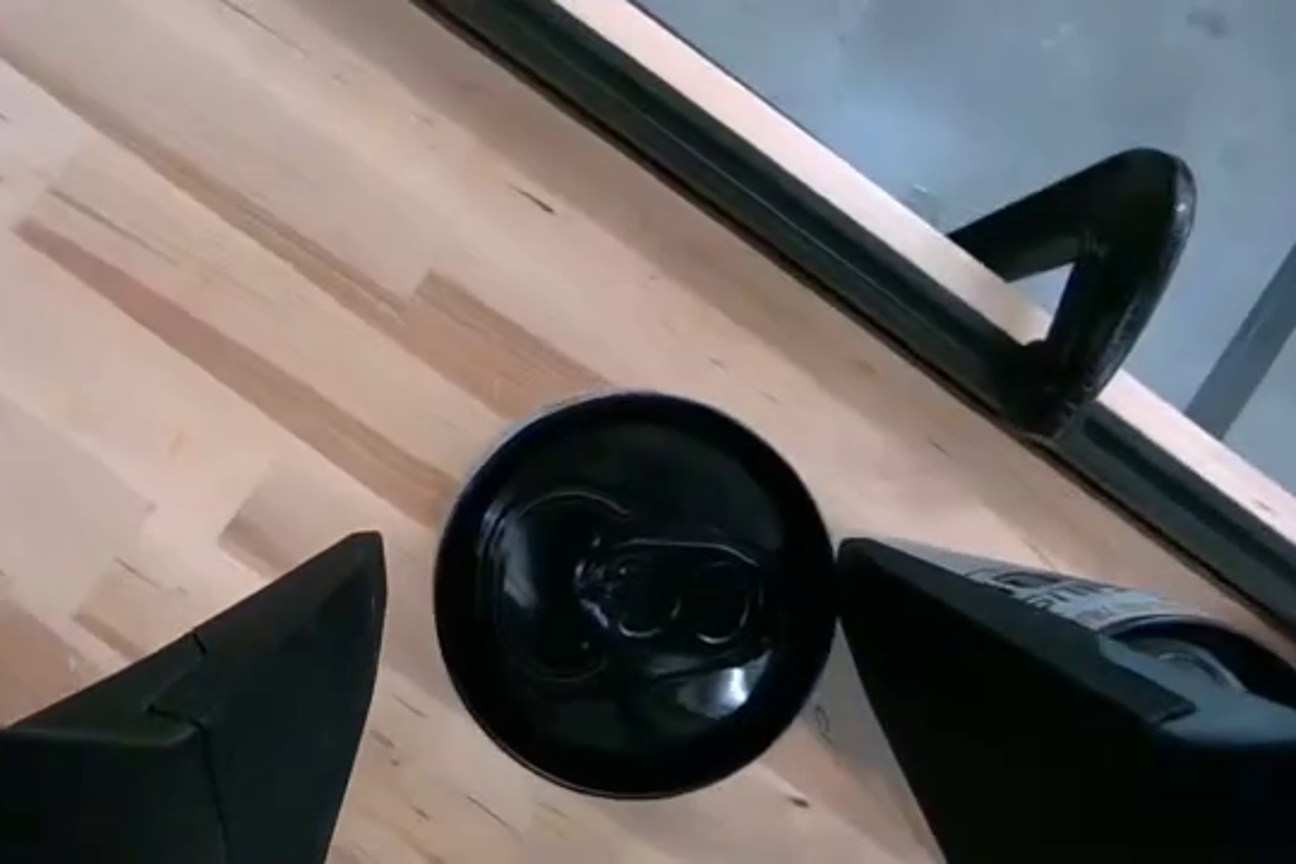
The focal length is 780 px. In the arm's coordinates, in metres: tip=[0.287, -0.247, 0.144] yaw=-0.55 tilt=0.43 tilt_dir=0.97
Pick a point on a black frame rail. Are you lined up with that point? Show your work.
Black frame rail: pixel (1030, 385)
Spot straight below the gripper: (579, 516)
Error right in the image ~ 0.141 m
Error up in the image ~ 0.042 m
Image right, in the arm's axes = (cos(yaw), sin(yaw)) = (cos(-0.55), sin(-0.55)) = (0.853, -0.523)
Image up, in the arm's axes = (-sin(yaw), cos(yaw)) = (0.523, 0.853)
Move = error right * image right + error up * image up = 0.141 * (0.853, -0.523) + 0.042 * (0.523, 0.853) = (0.142, -0.038) m
New position = tip + move = (0.287, -0.247) + (0.142, -0.038) = (0.429, -0.285) m
Length of the move = sqrt(0.142**2 + (-0.038)**2) = 0.147 m
Lined up (within 0.02 m)? 0.147 >= 0.02, so no
